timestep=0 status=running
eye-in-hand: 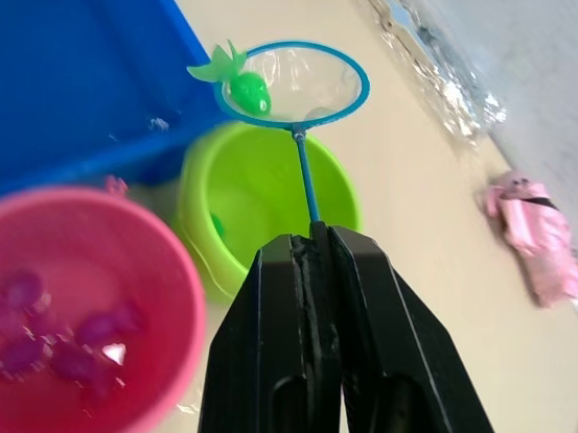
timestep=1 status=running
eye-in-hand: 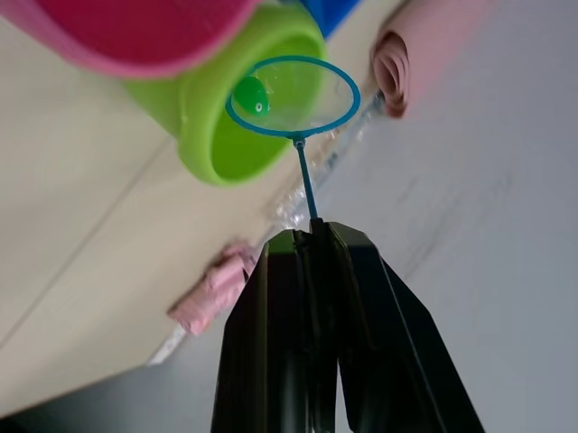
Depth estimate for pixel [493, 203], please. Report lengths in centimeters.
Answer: About 61.9 centimeters
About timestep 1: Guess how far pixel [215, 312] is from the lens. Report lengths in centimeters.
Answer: About 56.9 centimeters
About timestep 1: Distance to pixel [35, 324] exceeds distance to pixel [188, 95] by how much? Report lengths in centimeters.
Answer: About 14.6 centimeters
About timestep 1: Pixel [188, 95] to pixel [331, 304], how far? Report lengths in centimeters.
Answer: About 13.5 centimeters
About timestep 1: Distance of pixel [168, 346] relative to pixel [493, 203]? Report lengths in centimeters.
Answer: About 65.8 centimeters
